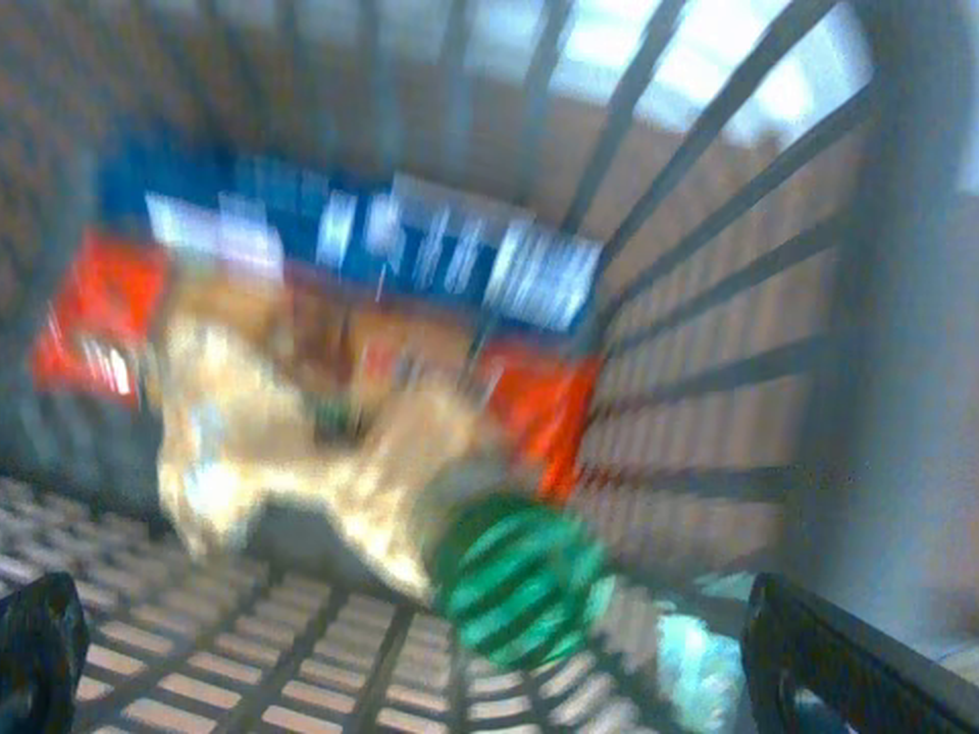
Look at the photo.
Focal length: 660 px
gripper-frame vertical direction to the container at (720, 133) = Up.
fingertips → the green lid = 18.4 centimeters.
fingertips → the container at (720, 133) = 21.2 centimeters.
